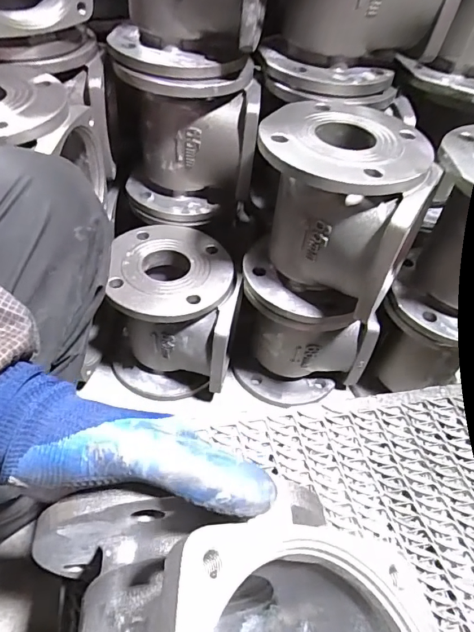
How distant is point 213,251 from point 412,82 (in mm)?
325

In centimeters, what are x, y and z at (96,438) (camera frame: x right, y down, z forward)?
(-6.7, 5.8, 21.5)

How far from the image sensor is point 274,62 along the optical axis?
546mm

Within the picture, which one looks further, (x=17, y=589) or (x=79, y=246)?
(x=17, y=589)

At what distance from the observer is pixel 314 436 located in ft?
1.49

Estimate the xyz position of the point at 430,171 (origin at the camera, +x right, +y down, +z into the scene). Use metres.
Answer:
(0.187, -0.140, 0.437)

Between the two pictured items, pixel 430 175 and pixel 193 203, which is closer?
pixel 430 175

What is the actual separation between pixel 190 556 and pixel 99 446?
2.57 inches

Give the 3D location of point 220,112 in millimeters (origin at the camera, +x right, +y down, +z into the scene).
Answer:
(-21, -258, 574)

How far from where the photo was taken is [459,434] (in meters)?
0.47

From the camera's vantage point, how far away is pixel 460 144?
48.1 centimetres

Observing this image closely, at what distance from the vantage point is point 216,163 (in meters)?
0.62

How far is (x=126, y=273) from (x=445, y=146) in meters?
0.40

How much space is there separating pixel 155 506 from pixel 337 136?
404mm

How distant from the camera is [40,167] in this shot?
31.0cm

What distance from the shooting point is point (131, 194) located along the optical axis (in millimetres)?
681

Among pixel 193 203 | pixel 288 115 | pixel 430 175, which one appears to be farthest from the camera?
pixel 193 203

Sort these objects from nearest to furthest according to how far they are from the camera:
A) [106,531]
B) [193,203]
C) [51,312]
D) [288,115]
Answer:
[106,531] → [51,312] → [288,115] → [193,203]

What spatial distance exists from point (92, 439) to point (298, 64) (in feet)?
1.64

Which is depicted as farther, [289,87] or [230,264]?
[230,264]

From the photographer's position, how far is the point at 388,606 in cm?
23.1

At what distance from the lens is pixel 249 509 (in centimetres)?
20.7

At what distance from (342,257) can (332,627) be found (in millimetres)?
333
